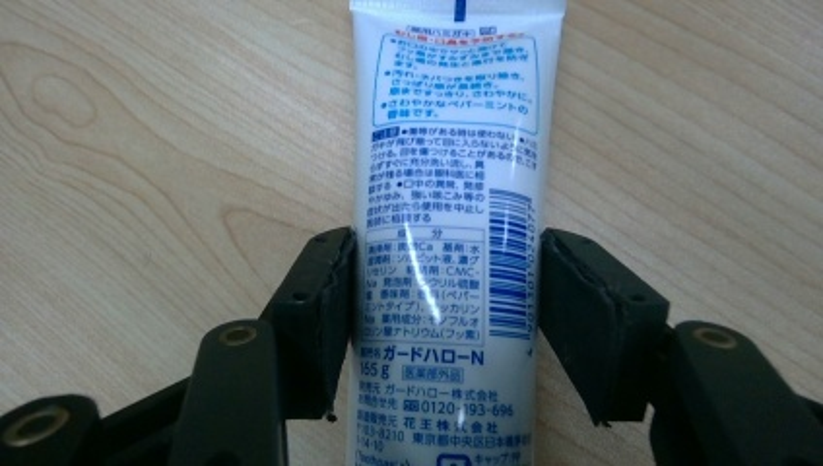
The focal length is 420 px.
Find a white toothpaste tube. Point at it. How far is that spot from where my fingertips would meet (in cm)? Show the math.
Where the fingertips would meet: at (444, 257), depth ~ 11.2 cm
White toothpaste tube: at (451, 195), depth ~ 9.2 cm
Ahead = object depth - fingertip depth = 9.2 - 11.2 = -2.0 cm
Right of the fingertips ~ 0.0 cm
Down from the fingertips ~ -1.5 cm
Straight-line distance = sqrt(ahead**2 + right**2 + down**2) = sqrt((-2.0)**2 + 0.0**2 + (-1.5)**2) = 2.5 cm
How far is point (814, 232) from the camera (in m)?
0.114
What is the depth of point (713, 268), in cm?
11.4
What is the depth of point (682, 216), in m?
0.117
